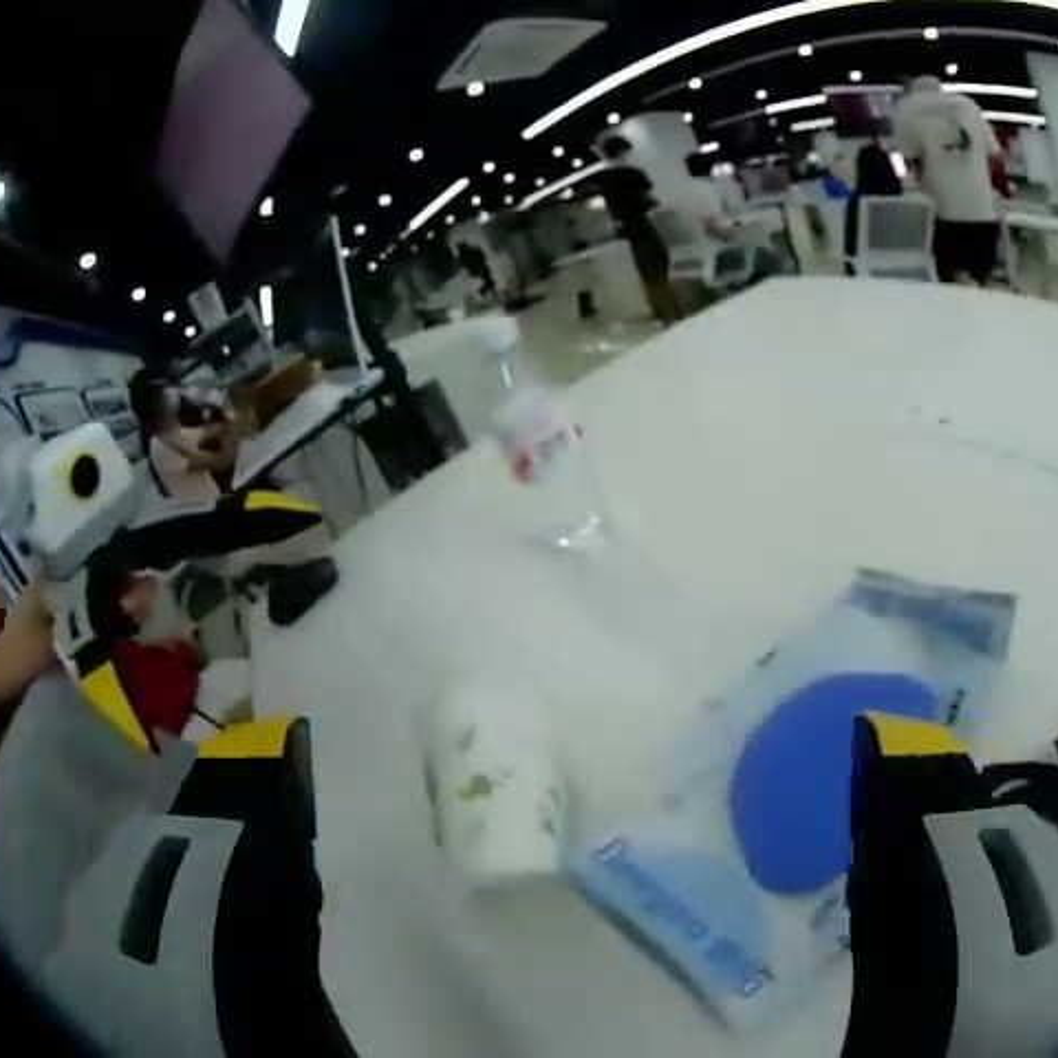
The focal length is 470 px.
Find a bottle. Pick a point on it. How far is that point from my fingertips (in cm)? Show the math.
Where the fingertips would meet: pixel (617, 711), depth ~ 12.8 cm
Bottle: pixel (536, 430), depth ~ 30.1 cm
Forward = object depth - fingertip depth = 30.1 - 12.8 = 17.3 cm
Right of the fingertips ~ -3.8 cm
Down from the fingertips ~ -11.4 cm
Straight-line distance = sqrt(forward**2 + right**2 + down**2) = sqrt(17.3**2 + (-3.8)**2 + (-11.4)**2) = 21.1 cm
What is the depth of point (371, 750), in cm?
25.0
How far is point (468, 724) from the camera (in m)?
0.172
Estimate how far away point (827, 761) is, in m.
0.152
